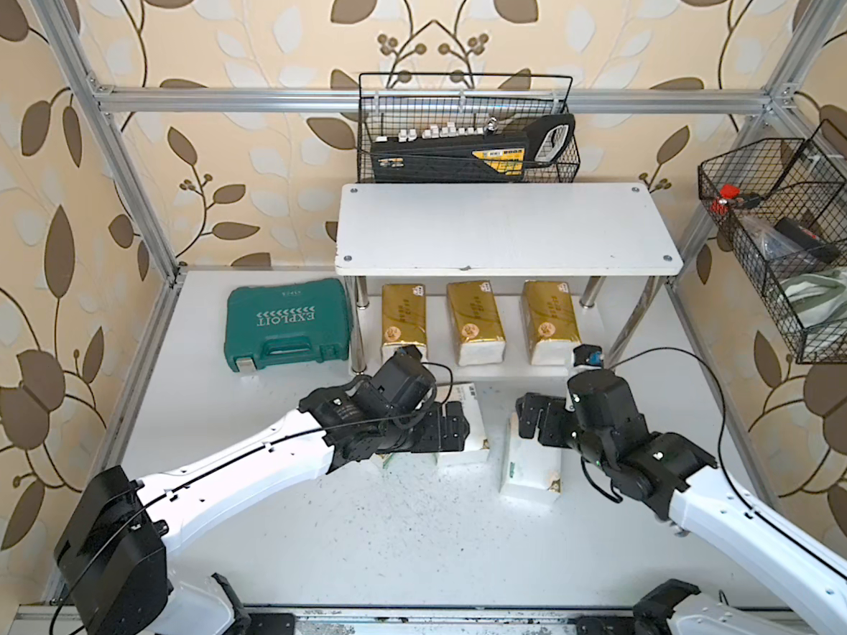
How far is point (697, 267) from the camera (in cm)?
120.1
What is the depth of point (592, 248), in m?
0.776
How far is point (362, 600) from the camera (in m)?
0.797
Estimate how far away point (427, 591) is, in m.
0.803
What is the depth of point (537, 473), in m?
0.865
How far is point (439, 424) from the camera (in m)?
0.694
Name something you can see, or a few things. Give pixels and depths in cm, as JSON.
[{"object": "side black wire basket", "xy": [761, 200], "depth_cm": 90.4}, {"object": "green plastic tool case", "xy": [270, 325], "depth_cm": 106.6}]
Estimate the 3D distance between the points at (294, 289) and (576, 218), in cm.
58.2
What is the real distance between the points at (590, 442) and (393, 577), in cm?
38.0
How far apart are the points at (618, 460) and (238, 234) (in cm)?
91.3
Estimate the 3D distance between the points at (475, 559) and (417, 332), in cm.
38.4
